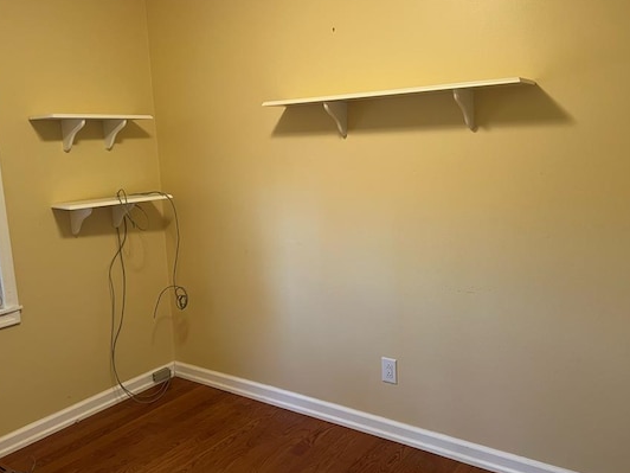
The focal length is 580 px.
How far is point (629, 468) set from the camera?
7.09 ft

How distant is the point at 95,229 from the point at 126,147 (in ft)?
1.57

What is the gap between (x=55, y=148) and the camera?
281 centimetres

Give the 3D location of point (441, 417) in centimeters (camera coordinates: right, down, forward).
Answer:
(56, 81, 258)

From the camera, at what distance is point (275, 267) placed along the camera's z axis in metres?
3.00

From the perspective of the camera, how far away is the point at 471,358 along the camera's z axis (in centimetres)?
245

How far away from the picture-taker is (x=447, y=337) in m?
2.50

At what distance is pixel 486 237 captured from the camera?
234cm

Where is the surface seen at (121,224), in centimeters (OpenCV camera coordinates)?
(-106, -6, 315)

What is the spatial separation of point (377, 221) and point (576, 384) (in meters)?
1.04

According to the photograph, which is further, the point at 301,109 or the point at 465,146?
the point at 301,109

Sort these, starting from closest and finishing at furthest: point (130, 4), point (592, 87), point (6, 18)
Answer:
1. point (592, 87)
2. point (6, 18)
3. point (130, 4)

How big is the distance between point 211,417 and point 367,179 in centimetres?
148

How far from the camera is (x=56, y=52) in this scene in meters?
2.79

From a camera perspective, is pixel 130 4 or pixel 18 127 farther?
pixel 130 4

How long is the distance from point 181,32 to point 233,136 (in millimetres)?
650

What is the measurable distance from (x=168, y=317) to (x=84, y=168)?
1.04 metres

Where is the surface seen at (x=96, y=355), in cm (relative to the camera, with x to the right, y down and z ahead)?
(-118, 64, 310)

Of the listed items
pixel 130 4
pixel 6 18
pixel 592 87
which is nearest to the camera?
pixel 592 87

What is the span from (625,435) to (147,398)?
237 centimetres

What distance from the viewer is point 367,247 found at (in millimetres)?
2659

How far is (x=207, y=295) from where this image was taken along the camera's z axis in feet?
10.9

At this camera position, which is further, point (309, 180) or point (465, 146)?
point (309, 180)
